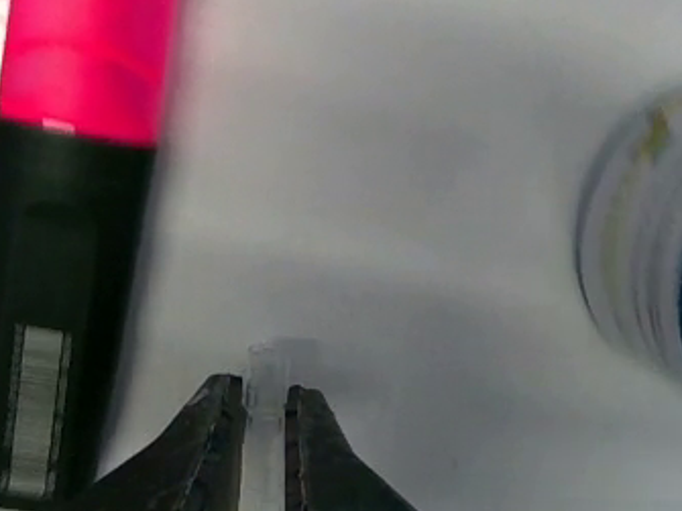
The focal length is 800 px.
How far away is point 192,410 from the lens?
0.406ft

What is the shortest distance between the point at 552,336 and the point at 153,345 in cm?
8.0

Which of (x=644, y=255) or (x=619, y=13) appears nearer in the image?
(x=644, y=255)

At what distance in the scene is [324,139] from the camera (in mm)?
151

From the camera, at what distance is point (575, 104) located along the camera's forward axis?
0.157m

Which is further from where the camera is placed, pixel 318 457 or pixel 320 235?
pixel 320 235

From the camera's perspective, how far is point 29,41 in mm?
127

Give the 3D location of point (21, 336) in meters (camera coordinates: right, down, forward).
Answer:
(-0.056, 0.014, 0.136)

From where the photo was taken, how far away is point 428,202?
0.156 meters

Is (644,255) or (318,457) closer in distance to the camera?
(318,457)

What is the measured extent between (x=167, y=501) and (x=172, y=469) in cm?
1.1

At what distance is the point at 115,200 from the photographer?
5.28 inches

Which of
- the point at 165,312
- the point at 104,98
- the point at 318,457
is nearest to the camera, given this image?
the point at 318,457

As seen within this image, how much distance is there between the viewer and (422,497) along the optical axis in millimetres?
167

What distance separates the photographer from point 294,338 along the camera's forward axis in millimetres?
157

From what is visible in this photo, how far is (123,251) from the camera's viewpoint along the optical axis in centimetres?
13.8

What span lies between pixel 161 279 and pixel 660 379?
10.5 centimetres

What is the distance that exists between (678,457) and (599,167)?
0.219 ft

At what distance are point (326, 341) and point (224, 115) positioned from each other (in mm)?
47

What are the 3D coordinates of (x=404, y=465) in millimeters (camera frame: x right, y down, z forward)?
(13, 44, 165)

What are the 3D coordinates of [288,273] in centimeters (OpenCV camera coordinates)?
(-1.0, 0.4, 15.4)

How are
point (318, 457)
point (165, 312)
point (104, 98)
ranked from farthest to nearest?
1. point (165, 312)
2. point (104, 98)
3. point (318, 457)

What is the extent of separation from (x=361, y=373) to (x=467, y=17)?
7.0 centimetres
